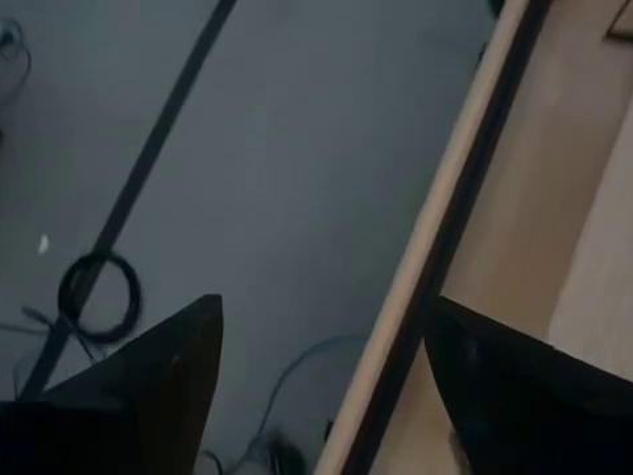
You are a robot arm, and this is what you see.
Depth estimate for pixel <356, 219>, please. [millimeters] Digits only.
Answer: 1180
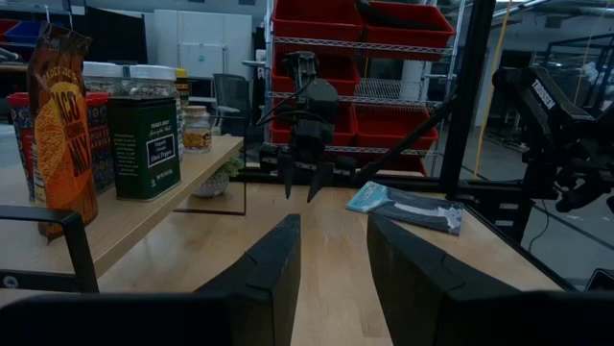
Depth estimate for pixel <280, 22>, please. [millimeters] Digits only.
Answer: 1571
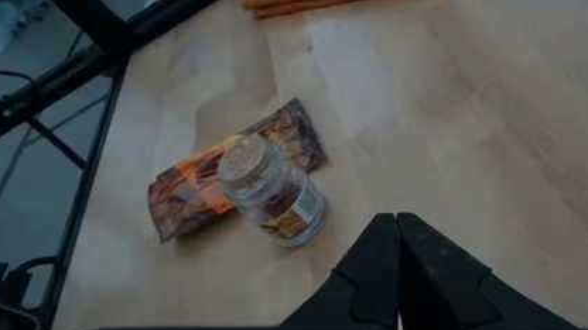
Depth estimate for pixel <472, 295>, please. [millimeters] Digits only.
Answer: 64
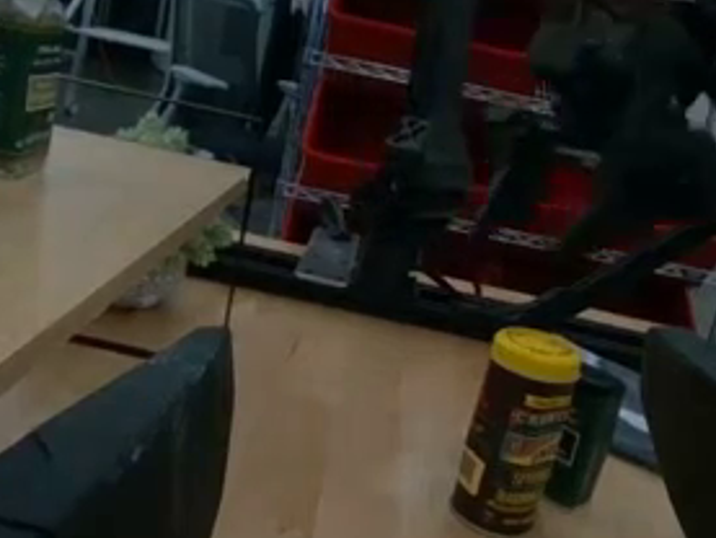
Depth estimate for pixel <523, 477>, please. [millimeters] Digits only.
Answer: 464
